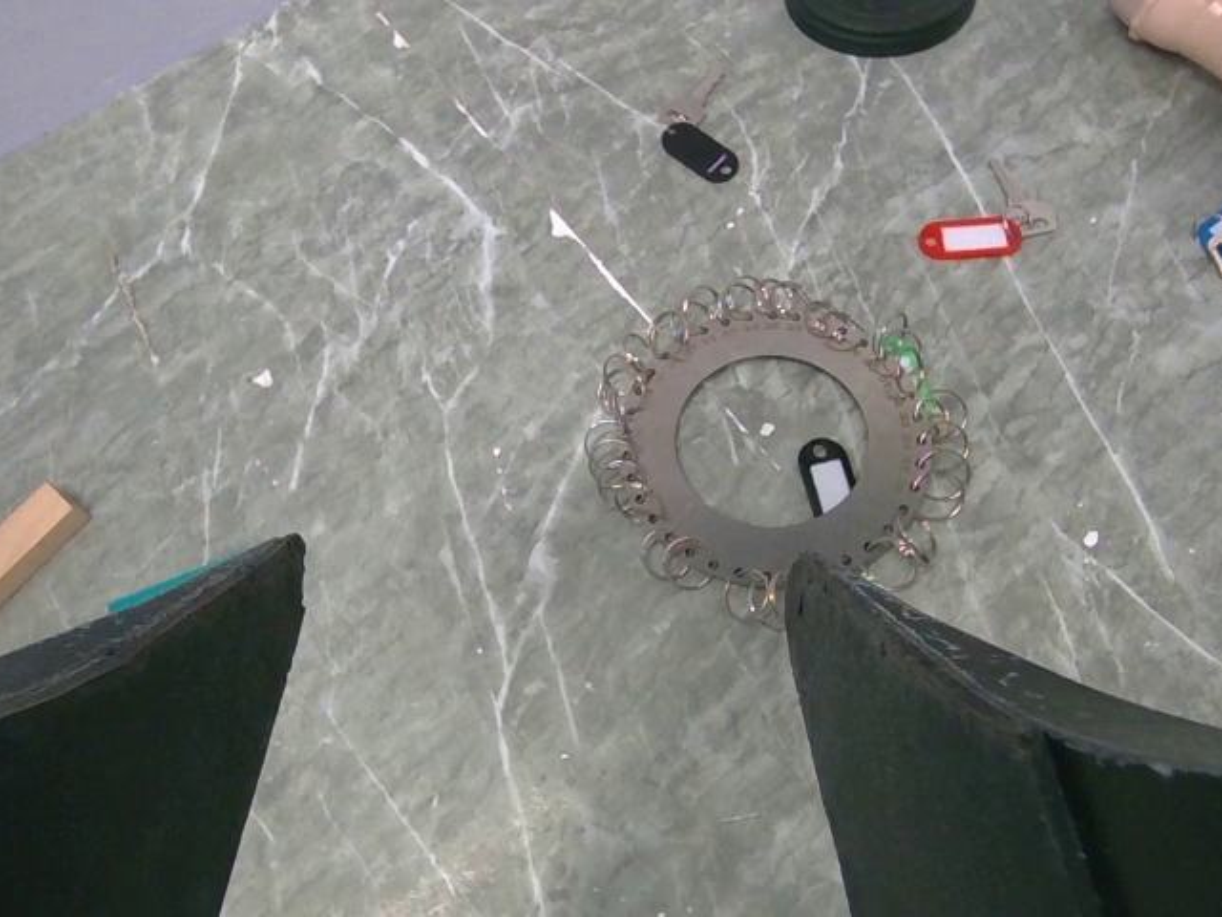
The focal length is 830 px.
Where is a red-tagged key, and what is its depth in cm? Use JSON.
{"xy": [980, 237], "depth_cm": 41.0}
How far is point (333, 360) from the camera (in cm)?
43.4
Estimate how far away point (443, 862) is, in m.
0.33
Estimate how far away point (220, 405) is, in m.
0.43
